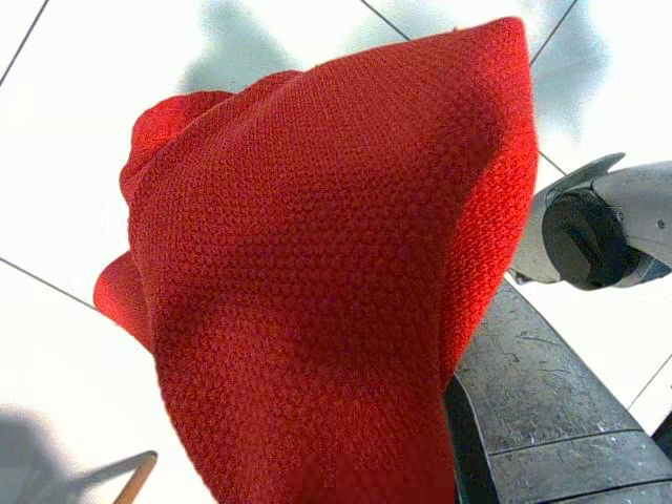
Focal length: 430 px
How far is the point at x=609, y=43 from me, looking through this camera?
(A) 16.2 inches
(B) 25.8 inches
(B) 25.8 inches
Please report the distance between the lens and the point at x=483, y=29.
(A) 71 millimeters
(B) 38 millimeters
(A) 71 millimeters
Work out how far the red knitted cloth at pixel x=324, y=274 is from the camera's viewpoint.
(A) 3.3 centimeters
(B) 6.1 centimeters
(B) 6.1 centimeters
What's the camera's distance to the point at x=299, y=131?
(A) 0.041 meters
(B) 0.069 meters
(B) 0.069 meters
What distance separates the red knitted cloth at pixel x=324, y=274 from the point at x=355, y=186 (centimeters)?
1.4 centimeters
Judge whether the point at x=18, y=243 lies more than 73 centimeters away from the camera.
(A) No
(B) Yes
(A) No
